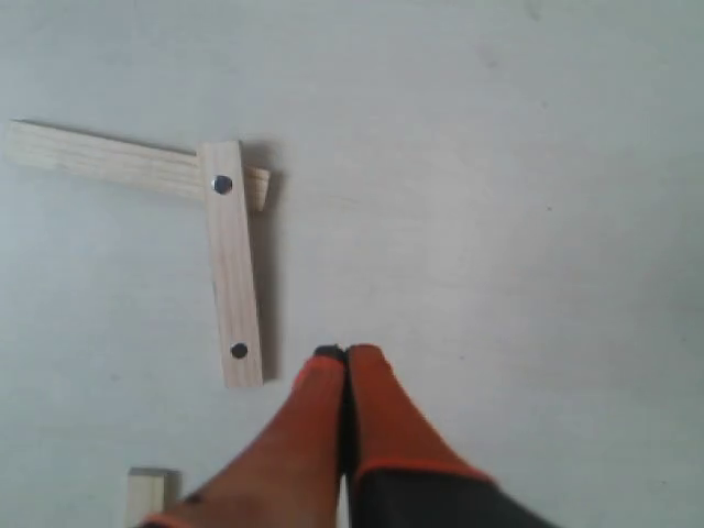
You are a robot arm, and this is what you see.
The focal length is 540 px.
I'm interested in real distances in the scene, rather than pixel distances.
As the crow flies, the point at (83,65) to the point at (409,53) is 137 mm.
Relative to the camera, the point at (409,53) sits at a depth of 232 mm.
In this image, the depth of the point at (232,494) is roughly 64 mm.
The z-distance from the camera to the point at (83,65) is 229 mm.
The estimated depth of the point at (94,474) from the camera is 254 mm.
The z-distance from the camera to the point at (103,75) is 230 mm.
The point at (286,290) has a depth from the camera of 244 mm.
